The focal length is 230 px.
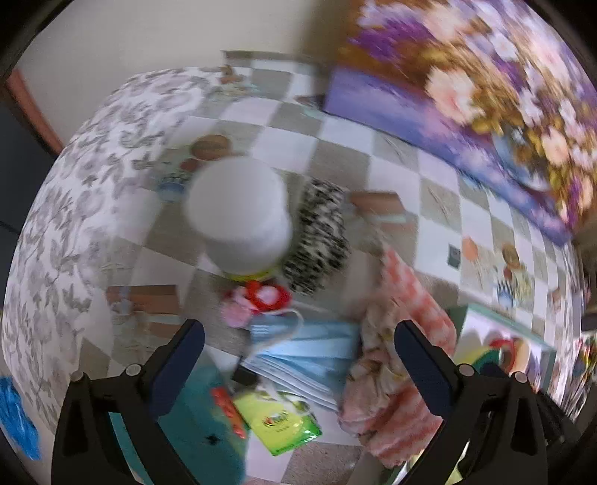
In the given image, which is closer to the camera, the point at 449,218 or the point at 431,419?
the point at 431,419

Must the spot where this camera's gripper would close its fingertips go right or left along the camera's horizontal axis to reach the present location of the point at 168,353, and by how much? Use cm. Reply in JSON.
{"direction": "left", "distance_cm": 5.2}

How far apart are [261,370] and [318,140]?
9.65 inches

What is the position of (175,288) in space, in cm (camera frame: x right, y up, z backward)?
(-11.1, -2.9, -18.6)

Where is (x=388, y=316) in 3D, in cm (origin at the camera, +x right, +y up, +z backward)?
(6.8, -4.5, -15.8)

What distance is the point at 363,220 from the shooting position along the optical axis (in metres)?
0.218

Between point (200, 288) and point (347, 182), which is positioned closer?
point (200, 288)

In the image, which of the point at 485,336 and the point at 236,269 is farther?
the point at 485,336

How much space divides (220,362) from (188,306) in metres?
0.056

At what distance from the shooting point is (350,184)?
9.03 inches

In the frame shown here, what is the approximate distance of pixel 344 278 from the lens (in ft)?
0.659

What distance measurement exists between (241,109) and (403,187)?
0.762 ft

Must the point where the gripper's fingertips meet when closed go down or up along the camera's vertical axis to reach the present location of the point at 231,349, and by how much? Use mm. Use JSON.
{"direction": "down", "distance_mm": 43}

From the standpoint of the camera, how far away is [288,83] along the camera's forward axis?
0.267 m

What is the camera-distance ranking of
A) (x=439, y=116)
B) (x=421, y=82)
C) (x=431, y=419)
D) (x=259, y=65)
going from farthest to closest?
(x=259, y=65) → (x=439, y=116) → (x=421, y=82) → (x=431, y=419)

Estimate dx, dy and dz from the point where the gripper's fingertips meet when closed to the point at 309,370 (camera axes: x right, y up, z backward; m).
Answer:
(0.009, -0.053, -0.029)

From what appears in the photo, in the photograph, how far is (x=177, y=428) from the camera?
0.264 feet

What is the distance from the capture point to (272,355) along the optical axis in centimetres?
15.5

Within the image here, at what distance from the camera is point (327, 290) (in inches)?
7.75

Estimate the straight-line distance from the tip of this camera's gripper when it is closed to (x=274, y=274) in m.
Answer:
0.045

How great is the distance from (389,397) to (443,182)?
259mm

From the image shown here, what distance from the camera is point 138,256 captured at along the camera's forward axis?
191 mm

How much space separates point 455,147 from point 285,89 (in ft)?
0.844

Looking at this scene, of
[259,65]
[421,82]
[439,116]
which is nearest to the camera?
[421,82]

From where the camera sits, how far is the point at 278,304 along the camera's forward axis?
0.532 ft

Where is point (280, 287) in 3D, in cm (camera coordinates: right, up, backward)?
(-1.2, -2.2, -16.2)

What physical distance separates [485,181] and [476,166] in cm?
3.5
